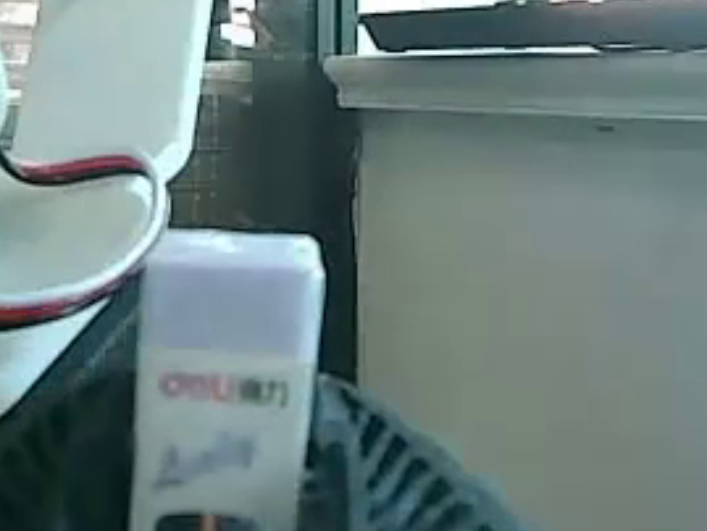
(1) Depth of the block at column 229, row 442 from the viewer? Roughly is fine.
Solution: 4 inches
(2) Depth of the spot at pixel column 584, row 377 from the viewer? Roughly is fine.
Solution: 24 inches
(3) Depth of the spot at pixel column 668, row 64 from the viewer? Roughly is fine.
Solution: 20 inches
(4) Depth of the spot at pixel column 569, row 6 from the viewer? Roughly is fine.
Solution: 22 inches
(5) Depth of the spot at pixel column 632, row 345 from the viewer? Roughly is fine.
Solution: 23 inches
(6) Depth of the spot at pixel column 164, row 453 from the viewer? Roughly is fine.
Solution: 4 inches
